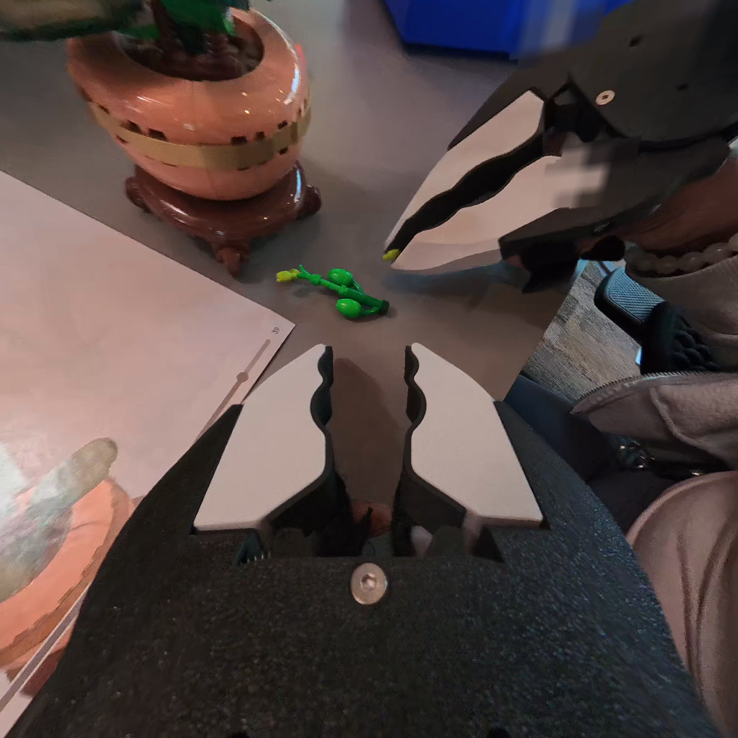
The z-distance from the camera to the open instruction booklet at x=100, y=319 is 0.140 m.
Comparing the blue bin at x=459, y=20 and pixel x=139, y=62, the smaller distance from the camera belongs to pixel x=139, y=62.
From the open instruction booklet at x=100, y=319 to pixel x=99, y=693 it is 0.147 m.
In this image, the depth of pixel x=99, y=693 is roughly 0.040 m.
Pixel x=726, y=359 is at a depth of 0.222 m.
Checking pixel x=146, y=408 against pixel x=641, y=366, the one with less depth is pixel x=146, y=408.
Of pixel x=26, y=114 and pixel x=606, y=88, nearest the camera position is pixel x=606, y=88.
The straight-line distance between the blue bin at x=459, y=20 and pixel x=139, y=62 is 0.282 m.
